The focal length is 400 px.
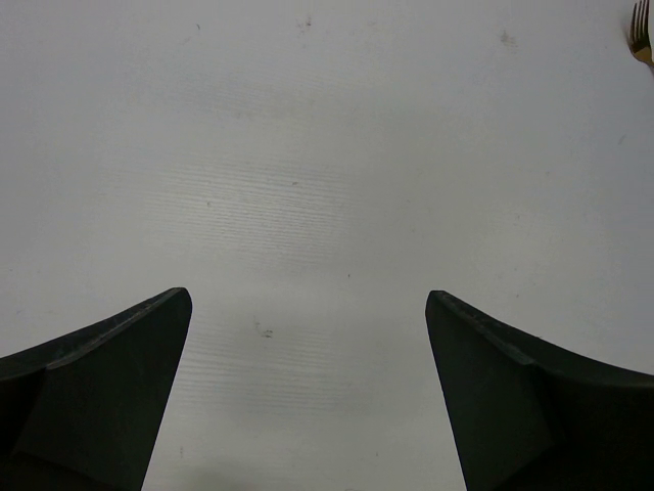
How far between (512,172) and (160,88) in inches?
12.56

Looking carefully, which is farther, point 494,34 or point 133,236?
point 494,34

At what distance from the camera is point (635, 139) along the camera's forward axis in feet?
1.291

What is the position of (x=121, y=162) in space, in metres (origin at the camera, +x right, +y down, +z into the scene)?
(-0.164, -0.072, 0.321)

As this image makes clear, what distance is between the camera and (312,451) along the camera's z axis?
0.338m

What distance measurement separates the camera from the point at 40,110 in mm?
314

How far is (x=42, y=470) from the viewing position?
0.074 meters

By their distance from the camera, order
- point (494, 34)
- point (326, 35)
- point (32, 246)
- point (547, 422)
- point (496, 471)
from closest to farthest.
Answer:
point (547, 422) < point (496, 471) < point (32, 246) < point (326, 35) < point (494, 34)

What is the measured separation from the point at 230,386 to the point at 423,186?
0.238 m

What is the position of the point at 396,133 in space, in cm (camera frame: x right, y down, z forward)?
(6.6, -10.4, 35.4)

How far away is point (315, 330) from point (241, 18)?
27.4 cm

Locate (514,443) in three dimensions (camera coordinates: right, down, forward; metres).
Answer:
(0.040, 0.040, 0.082)

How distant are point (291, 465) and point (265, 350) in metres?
0.101

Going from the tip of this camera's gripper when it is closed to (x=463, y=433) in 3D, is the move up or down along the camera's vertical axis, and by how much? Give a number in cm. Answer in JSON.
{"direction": "down", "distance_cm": 3.4}

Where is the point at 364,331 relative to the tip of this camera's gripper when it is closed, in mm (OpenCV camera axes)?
(41, 52, 195)

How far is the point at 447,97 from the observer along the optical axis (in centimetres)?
36.2

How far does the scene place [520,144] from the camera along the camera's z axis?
1.220 ft

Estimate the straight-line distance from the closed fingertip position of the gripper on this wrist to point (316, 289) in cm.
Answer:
19.1

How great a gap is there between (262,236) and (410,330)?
5.99 inches

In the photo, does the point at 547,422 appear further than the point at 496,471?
No

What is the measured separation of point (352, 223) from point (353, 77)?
129 millimetres

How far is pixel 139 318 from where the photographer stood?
11.0 centimetres

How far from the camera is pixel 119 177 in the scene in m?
0.321

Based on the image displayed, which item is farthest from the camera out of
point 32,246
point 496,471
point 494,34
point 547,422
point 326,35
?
point 494,34

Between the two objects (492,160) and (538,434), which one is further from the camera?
(492,160)

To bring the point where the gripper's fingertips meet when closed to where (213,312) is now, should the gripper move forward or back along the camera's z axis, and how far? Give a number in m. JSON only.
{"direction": "forward", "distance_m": 0.178}

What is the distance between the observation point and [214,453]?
1.072 ft
